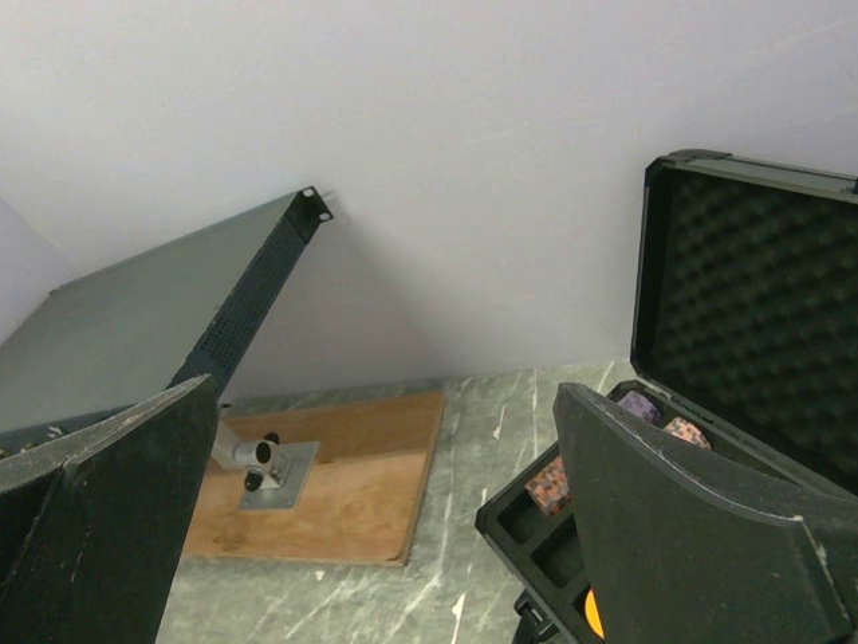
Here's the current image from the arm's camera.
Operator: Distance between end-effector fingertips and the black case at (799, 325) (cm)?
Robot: 40 cm in a straight line.
